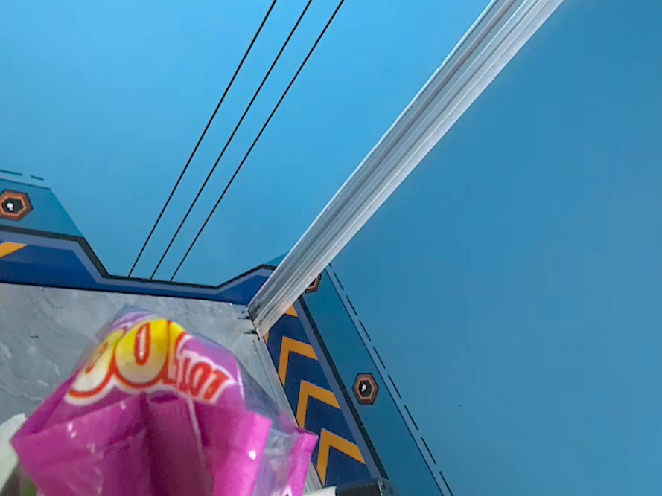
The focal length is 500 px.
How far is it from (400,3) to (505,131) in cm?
18.8

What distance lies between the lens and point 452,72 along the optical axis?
70.2 cm

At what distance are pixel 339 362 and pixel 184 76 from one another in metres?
0.457

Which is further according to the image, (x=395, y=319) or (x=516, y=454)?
(x=395, y=319)

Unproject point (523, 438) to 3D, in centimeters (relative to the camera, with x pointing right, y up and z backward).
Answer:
(20.4, -20.1, -60.5)

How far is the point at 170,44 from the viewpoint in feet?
1.656

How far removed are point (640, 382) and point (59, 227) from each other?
64.5cm

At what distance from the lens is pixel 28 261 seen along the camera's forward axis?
0.595m

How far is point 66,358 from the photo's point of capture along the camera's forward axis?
56.4 centimetres

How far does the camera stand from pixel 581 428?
571 mm

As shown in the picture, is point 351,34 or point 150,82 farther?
point 351,34

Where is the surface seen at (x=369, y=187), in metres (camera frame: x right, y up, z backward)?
(0.046, 0.078, -0.768)

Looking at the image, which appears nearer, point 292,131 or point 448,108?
point 292,131

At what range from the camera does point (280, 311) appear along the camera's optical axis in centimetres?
88.0

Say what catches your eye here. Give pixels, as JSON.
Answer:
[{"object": "large purple packet", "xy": [131, 470]}]

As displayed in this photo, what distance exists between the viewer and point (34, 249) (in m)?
0.586

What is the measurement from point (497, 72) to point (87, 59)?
48.1 centimetres

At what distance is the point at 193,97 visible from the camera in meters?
0.559
